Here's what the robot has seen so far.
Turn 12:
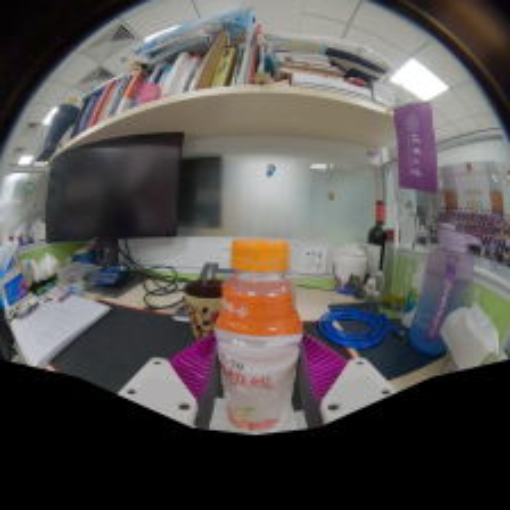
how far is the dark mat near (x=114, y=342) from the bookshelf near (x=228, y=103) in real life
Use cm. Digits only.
53.4
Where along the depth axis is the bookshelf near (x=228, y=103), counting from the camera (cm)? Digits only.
34.4
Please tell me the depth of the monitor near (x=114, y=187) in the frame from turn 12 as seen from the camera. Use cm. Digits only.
45.8
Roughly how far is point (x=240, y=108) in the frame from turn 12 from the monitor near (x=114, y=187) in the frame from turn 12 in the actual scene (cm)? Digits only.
42.0
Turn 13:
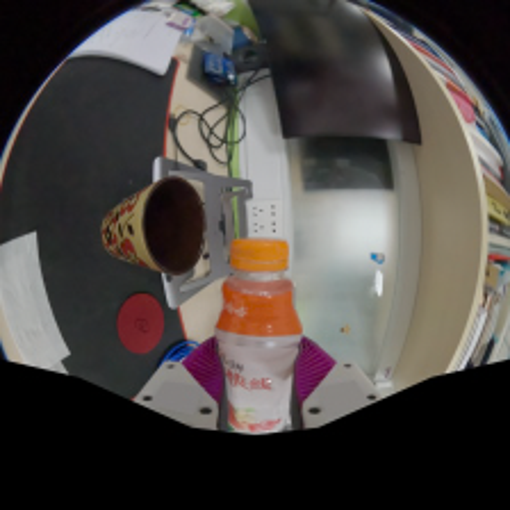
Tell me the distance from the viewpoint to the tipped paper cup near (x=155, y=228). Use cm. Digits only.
22.1
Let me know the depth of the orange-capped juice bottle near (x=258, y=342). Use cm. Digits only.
9.6
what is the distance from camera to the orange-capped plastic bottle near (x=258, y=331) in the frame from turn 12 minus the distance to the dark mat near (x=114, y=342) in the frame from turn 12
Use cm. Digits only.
-15.9
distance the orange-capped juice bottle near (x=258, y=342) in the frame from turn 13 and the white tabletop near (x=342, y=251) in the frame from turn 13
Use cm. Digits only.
40.0
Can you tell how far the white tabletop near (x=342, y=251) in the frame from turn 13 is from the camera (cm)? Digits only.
43.8
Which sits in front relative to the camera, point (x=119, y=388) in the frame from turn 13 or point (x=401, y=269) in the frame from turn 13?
point (x=119, y=388) in the frame from turn 13
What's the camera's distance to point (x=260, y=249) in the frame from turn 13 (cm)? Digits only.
10.3
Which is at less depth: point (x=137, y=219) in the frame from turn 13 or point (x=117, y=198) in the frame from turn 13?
point (x=137, y=219) in the frame from turn 13
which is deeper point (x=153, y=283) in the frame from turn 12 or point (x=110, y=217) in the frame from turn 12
point (x=153, y=283) in the frame from turn 12
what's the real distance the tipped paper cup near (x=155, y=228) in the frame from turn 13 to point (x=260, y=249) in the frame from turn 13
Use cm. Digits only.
17.4
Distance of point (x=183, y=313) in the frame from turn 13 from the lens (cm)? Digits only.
31.7
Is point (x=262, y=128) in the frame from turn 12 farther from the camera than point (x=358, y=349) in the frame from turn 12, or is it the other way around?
point (x=262, y=128) in the frame from turn 12
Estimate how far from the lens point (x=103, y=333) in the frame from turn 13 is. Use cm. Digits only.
16.7
